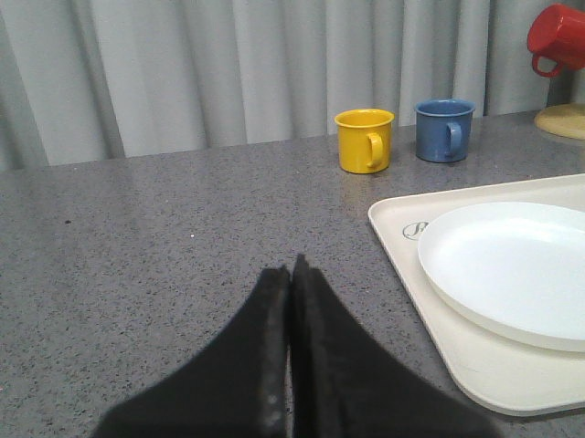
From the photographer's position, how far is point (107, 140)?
72.3 centimetres

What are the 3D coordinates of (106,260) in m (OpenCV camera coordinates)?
(-0.186, 0.062, 0.448)

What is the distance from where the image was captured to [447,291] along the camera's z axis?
32.9 centimetres

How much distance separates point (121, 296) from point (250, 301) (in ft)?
1.10

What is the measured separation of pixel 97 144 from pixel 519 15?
687 millimetres

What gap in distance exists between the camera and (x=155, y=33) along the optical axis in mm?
647

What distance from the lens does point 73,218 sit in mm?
538

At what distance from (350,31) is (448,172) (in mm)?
267

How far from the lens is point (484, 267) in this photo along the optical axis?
15.02 inches

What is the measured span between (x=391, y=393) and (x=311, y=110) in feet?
2.28

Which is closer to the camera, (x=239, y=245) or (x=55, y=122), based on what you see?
(x=239, y=245)

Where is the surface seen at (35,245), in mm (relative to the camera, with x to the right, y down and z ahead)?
(-278, 51, 487)

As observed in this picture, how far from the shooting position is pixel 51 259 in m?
0.46

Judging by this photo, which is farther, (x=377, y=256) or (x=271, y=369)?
(x=377, y=256)

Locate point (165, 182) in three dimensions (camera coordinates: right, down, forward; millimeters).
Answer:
(-175, -22, 616)

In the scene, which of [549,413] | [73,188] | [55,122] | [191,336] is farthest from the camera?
[55,122]

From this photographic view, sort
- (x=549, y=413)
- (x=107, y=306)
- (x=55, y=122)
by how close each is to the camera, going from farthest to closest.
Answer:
(x=55, y=122) > (x=107, y=306) > (x=549, y=413)

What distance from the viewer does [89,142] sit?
0.71m

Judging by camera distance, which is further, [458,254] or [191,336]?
[458,254]

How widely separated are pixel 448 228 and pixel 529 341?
144 mm

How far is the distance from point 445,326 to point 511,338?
1.68 inches

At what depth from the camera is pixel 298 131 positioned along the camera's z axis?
74.8cm

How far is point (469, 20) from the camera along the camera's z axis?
2.256 ft
